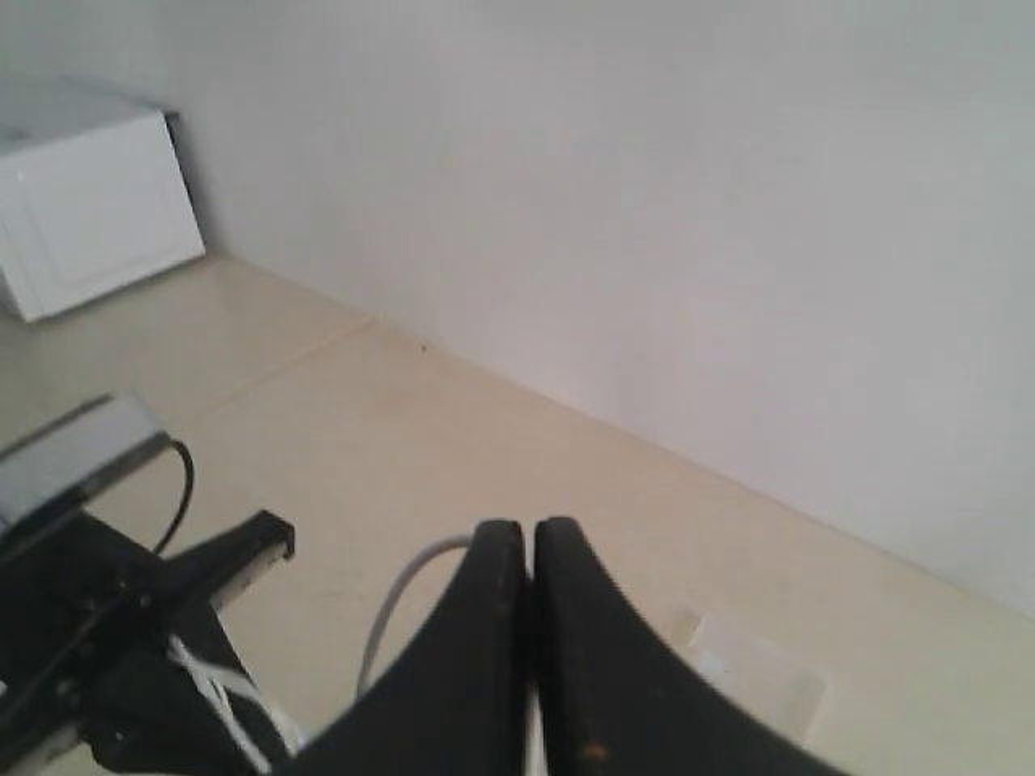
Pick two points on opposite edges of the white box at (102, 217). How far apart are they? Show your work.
Actual size ≈ 35.0 cm
Opposite edges: (102, 92), (102, 295)
Size in pixels = 295 - 92 = 203 px
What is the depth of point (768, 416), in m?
0.764
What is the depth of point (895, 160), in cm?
57.8
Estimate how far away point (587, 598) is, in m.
0.091
